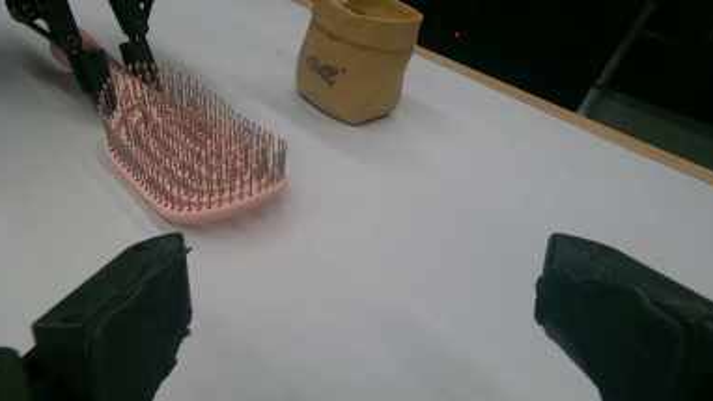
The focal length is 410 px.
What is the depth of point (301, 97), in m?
0.328
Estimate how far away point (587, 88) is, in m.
1.429
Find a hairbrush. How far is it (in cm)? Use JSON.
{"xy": [187, 152], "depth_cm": 21.3}
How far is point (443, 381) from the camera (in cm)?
15.9
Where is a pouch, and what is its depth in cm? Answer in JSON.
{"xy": [357, 62], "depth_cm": 27.4}
